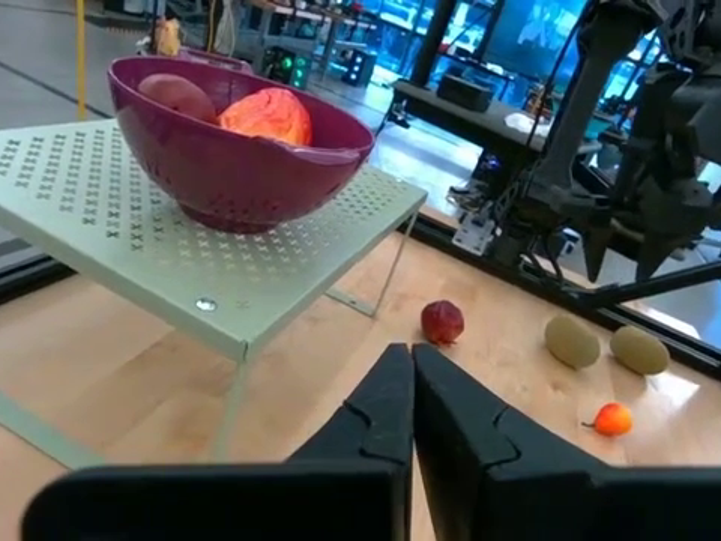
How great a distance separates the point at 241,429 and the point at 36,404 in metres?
0.14

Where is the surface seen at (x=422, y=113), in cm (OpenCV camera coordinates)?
(16.0, -40.3, 125.2)

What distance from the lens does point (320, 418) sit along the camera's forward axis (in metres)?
0.39

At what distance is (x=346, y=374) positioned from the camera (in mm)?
449

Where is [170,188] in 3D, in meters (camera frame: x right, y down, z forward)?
(-0.098, -0.042, 0.250)

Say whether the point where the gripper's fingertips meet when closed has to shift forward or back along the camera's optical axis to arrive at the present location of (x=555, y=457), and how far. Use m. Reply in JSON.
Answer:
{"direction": "back", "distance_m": 0.050}

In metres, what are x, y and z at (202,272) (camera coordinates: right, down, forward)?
(-0.079, 0.001, 0.243)

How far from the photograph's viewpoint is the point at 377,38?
15.730ft

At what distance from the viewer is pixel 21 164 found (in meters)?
0.28

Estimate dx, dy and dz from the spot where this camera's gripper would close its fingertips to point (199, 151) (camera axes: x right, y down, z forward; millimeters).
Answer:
(-84, -75, 113)

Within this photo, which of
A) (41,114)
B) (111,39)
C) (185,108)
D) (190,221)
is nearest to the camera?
(185,108)

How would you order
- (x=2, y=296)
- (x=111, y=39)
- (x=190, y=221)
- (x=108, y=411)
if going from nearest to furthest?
1. (x=190, y=221)
2. (x=108, y=411)
3. (x=2, y=296)
4. (x=111, y=39)

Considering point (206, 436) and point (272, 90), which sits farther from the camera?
point (206, 436)

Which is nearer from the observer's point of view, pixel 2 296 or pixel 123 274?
pixel 123 274

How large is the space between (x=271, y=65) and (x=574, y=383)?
5.08 metres

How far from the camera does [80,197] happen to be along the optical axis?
266 mm

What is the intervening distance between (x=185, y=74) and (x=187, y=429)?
0.788ft

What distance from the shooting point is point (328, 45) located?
4960 mm

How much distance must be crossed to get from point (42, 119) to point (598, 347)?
3.14 m

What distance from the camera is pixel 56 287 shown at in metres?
0.42

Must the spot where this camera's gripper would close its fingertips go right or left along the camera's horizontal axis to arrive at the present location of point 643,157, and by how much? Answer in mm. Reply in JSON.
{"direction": "right", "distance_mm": 263}

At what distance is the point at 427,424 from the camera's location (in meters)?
0.09

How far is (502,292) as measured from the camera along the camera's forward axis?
713 millimetres

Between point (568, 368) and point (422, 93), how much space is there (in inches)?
34.68

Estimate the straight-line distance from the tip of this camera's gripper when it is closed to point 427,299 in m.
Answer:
0.52

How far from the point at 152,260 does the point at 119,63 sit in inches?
4.45

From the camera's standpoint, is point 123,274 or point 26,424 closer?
point 123,274
